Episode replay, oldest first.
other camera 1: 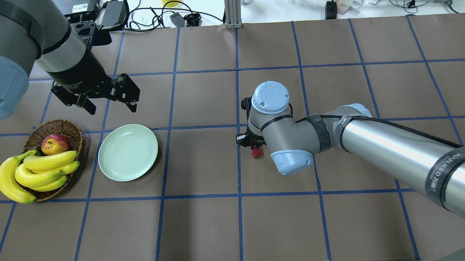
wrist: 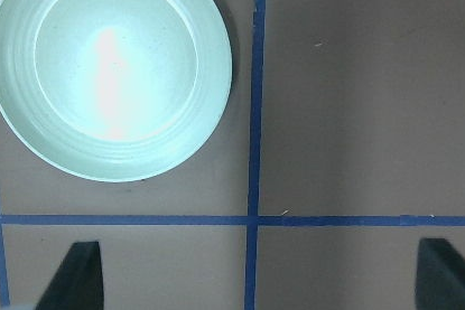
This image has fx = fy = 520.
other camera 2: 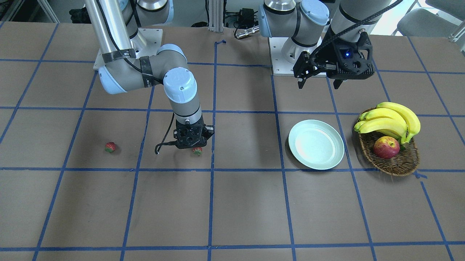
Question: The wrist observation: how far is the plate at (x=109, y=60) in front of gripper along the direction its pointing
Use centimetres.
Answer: Around 29.2 centimetres

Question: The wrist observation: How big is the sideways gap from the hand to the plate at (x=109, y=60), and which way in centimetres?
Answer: Left: 11.2 centimetres

